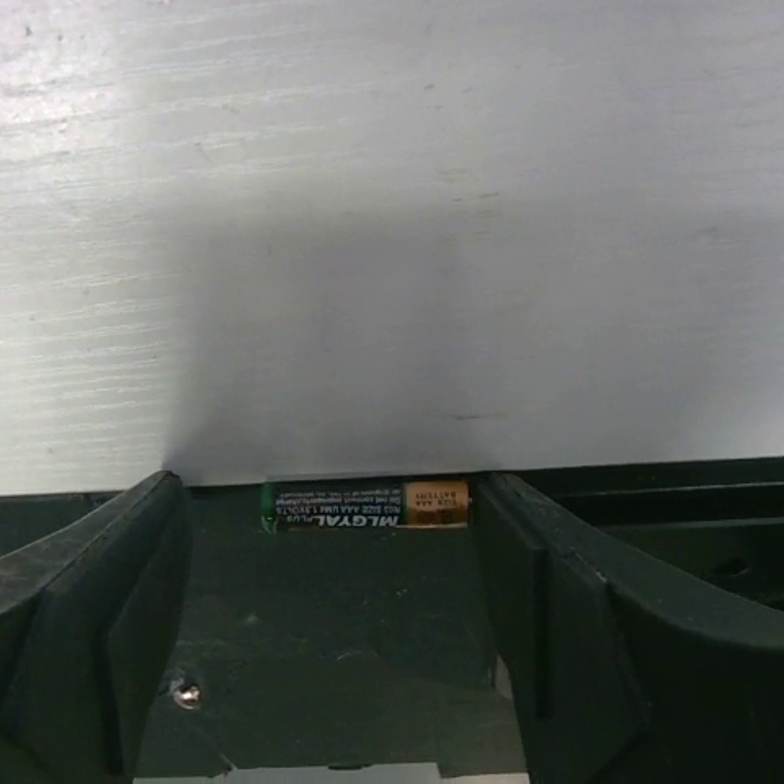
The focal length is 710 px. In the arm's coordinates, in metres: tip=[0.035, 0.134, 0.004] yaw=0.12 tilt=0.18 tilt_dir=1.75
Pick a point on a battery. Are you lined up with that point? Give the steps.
Battery: at (368, 502)
Going straight down, the gripper lands at: (331, 477)
Error right in the image ≈ 0.007 m
Error up in the image ≈ -0.002 m
Image right, in the arm's axes = (cos(yaw), sin(yaw)) = (cos(0.12), sin(0.12)) = (0.993, 0.120)
Image up, in the arm's axes = (-sin(yaw), cos(yaw)) = (-0.120, 0.993)
Move = error right × image right + error up × image up = 0.007 × (0.993, 0.120) + (-0.002) × (-0.120, 0.993) = (0.007, -0.001) m
Goal = tip + move = (0.035, 0.134) + (0.007, -0.001) = (0.042, 0.133) m
Distance to move = √(0.007² + (-0.001)²) = 0.007 m
Lined up (within 0.02 m)? 0.007 < 0.02, so yes
